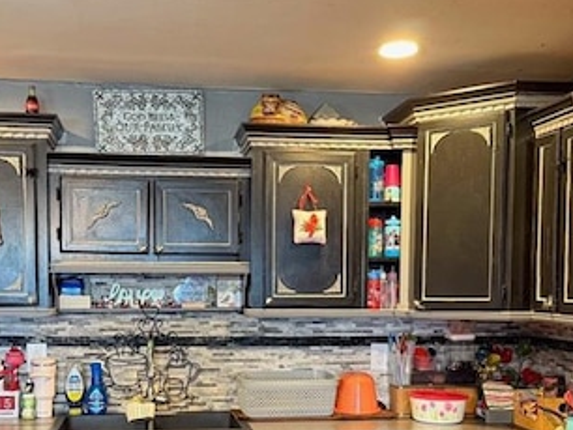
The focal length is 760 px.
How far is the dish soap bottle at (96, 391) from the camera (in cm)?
360.2
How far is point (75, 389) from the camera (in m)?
3.598
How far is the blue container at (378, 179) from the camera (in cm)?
358.6
